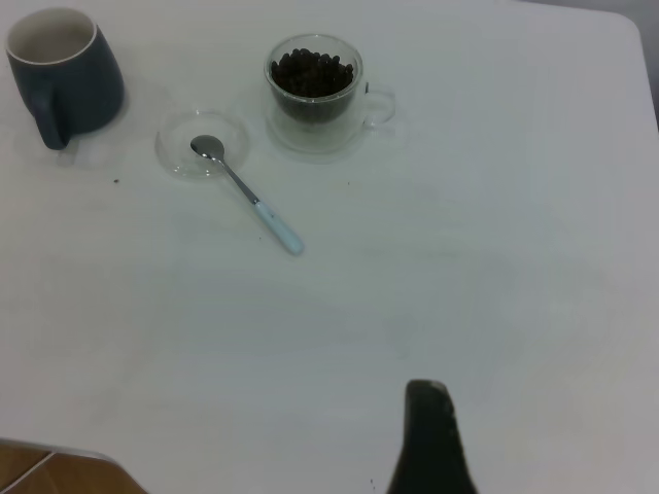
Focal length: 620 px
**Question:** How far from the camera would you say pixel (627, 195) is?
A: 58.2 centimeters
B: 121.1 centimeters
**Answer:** A

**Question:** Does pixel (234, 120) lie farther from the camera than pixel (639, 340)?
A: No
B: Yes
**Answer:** B

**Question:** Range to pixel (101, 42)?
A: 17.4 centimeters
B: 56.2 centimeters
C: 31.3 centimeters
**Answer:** B

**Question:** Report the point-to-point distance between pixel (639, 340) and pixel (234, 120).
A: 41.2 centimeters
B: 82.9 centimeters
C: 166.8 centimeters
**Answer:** A

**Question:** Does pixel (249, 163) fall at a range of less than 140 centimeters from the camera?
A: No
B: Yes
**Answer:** B

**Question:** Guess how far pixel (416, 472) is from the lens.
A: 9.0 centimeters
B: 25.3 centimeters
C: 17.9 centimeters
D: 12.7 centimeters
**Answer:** A

